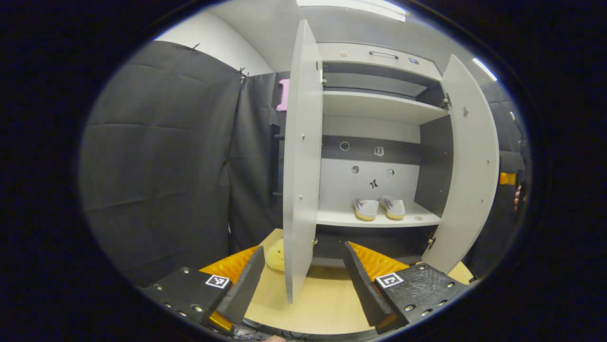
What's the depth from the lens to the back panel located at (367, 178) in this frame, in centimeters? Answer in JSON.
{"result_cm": 73.2}
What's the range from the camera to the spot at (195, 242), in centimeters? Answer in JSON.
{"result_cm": 69.4}
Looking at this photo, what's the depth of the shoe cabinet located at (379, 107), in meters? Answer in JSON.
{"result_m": 0.500}
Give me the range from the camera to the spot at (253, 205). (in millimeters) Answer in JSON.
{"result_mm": 1042}
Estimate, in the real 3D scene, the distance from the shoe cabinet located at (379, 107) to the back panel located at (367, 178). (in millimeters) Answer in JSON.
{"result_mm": 406}
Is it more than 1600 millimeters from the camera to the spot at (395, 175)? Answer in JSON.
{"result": false}
